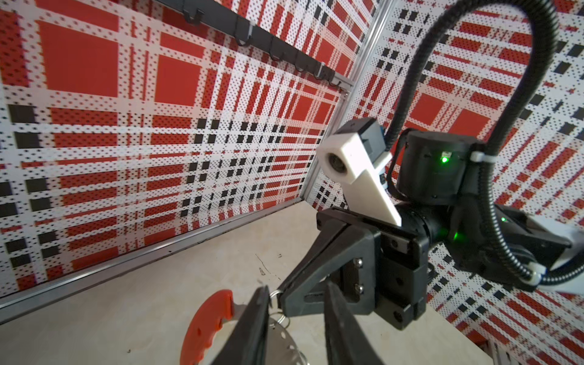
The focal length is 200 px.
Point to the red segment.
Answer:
(205, 322)

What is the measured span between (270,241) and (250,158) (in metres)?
0.236

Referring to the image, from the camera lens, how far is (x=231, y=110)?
0.460m

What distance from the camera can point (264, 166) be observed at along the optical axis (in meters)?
0.666

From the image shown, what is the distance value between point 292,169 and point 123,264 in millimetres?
537

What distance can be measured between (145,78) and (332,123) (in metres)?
0.607

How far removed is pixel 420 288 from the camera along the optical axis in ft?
0.505

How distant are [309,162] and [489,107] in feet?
1.835

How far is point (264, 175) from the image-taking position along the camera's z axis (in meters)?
0.691

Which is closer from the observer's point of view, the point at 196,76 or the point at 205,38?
the point at 205,38

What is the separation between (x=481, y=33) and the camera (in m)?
0.534

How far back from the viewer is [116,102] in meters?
0.308

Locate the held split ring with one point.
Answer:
[274,293]

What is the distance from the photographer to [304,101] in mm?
621

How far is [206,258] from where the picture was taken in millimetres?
486

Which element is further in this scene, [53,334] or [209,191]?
[209,191]

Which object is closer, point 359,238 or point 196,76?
point 359,238

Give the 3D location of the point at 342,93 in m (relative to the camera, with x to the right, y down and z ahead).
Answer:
(0.164, -0.293, 0.737)

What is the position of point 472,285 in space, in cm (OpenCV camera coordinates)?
(53.2, 29.6, 62.0)
